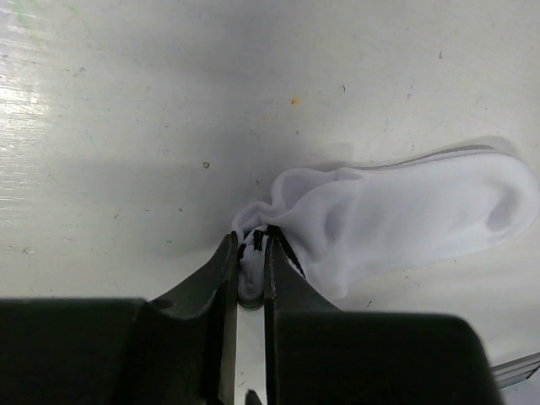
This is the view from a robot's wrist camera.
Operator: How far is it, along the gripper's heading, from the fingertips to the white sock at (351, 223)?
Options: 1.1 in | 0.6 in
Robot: 1.1 in
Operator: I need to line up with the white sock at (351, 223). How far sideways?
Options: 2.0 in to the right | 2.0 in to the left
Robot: 2.0 in to the right
